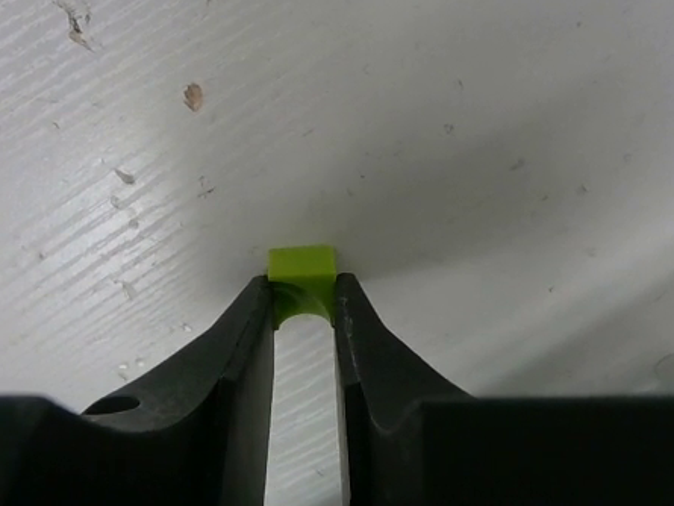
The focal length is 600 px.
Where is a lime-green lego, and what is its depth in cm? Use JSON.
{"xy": [302, 273], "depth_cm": 14.5}
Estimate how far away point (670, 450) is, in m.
0.032
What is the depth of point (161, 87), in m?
0.128
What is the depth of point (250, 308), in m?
0.121
